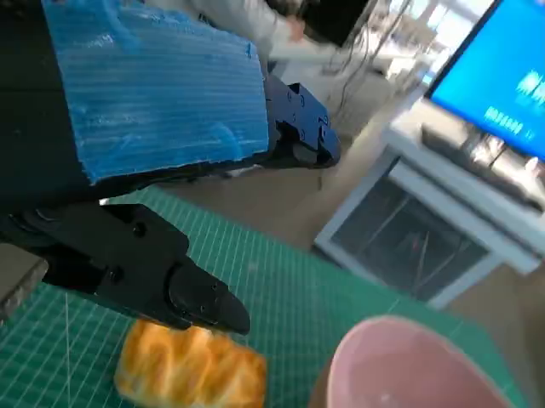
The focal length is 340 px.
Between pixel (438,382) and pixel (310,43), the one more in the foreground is pixel (438,382).
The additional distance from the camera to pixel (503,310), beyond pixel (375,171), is 3ft.
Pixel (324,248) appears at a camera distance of 5ft.
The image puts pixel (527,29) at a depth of 3ft.
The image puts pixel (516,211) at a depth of 3ft.
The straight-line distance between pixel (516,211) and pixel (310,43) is 3ft.
